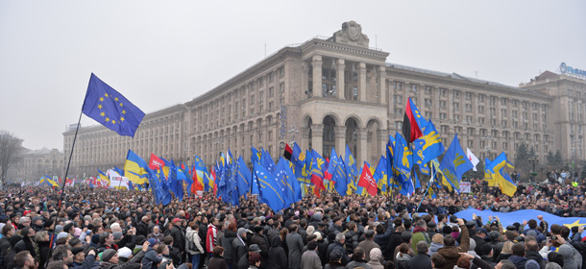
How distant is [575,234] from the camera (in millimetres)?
9633

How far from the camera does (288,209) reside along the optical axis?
16.0 m

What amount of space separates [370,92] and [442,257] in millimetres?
52952

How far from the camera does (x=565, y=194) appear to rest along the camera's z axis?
27.0 metres

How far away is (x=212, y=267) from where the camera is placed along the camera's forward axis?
7.87m

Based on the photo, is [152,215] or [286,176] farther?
[286,176]

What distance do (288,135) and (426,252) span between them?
47.2m

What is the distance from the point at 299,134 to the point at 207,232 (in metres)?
42.4

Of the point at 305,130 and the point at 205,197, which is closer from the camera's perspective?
the point at 205,197

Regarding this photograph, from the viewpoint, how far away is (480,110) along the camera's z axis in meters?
79.8

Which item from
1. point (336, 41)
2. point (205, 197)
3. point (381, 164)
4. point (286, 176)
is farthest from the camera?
point (336, 41)

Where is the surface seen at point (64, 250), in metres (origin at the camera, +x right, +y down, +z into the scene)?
(-3.88, 1.97, 7.45)

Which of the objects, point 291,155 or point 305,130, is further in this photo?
point 305,130

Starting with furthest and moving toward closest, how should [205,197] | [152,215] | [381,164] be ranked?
[205,197]
[381,164]
[152,215]

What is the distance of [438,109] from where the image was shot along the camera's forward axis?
2916 inches

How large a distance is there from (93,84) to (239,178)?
9221 mm

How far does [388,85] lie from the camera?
6812 centimetres

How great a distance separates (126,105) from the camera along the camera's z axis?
11.3 metres

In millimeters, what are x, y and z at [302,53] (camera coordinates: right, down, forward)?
(1155, -10276, 55375)

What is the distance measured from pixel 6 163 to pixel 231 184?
7346 cm

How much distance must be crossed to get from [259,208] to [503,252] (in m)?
12.6

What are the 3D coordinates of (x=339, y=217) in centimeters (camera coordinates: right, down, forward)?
(120, 213, 1123)

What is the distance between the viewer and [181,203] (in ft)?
71.8
